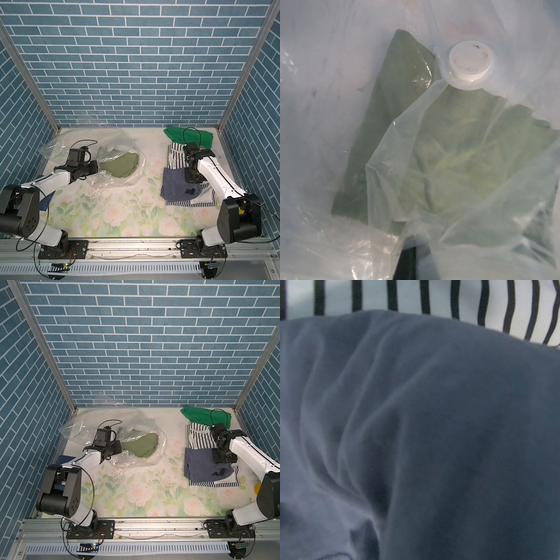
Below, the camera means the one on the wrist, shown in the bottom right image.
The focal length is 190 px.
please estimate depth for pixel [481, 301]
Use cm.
14.1 cm, roughly.

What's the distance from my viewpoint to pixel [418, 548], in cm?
6.2 cm.

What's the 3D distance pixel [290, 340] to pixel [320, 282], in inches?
Somewhere around 1.8 in.

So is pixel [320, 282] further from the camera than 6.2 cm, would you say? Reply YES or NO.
YES

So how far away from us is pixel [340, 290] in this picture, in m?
Its depth is about 0.123 m.

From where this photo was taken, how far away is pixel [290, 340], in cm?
It's 9.9 cm away.

